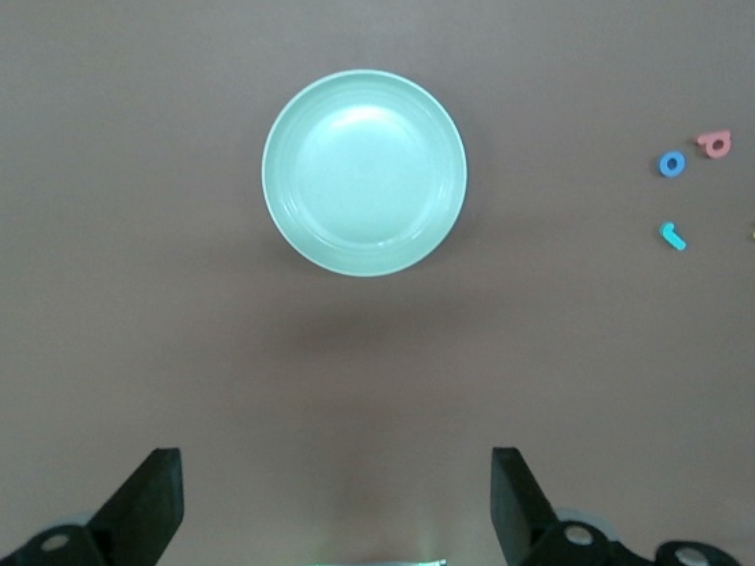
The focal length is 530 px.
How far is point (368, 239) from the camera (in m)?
0.538
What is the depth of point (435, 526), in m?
0.638
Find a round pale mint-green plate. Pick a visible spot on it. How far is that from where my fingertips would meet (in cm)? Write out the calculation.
Where the fingertips would meet: pixel (338, 459), depth ≈ 16.4 cm
Round pale mint-green plate: pixel (362, 160), depth ≈ 52.0 cm
Ahead = object depth − fingertip depth = 52.0 − 16.4 = 35.6 cm
Right of the fingertips ≈ 0.1 cm
Down from the fingertips ≈ -16.3 cm
Distance = √(ahead² + right² + down²) = √(35.6² + 0.1² + (-16.3)²) = 39.2 cm
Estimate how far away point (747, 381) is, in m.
0.591
